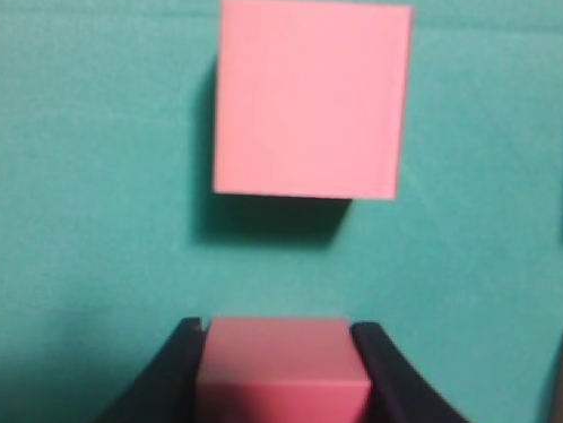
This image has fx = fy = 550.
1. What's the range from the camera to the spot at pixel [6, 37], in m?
0.11 m.
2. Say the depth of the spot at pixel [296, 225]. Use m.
0.12 m.
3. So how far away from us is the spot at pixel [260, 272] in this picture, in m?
0.12 m.
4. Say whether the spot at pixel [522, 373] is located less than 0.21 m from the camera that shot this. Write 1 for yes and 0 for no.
1
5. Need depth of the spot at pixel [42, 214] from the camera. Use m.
0.12 m.
